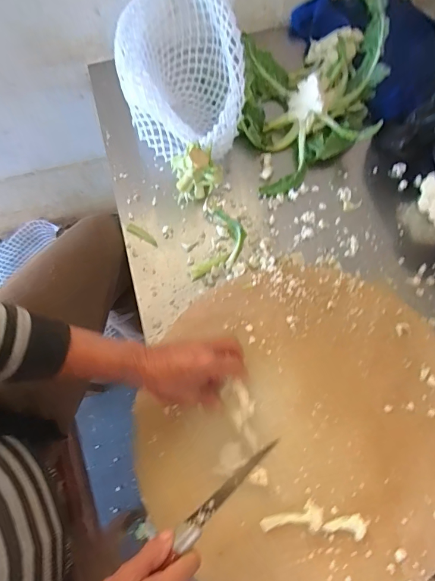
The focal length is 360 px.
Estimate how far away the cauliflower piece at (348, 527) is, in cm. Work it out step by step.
Endpoints: (324, 522), (366, 534)
Actual span ≈ 5.0 cm
Span in pixels = √((366 − 324)² + (534 − 522)²) = 44 px
Distance = focal length × actual span ÷ span in pixels = 360 × 5.0 ÷ 44 = 40.9 cm
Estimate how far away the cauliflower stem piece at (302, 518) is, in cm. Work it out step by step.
Endpoints: (259, 522), (323, 521)
Actual span ≈ 7.5 cm
Span in pixels = √((323 − 259)² + (522 − 521)²) = 64 px
Distance = focal length × actual span ÷ span in pixels = 360 × 7.5 ÷ 64 = 42.2 cm
